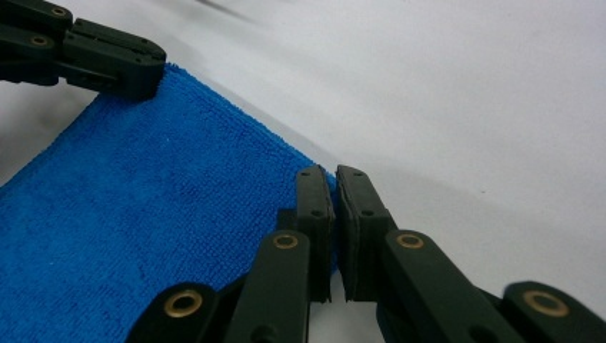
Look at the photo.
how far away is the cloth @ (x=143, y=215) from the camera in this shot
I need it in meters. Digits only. 0.13
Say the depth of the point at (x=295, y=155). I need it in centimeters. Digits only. 12
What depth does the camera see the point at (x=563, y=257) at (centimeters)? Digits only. 9
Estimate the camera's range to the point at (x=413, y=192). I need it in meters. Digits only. 0.11
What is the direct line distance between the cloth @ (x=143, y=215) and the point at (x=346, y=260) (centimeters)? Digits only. 9
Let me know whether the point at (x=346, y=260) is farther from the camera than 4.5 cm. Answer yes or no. Yes
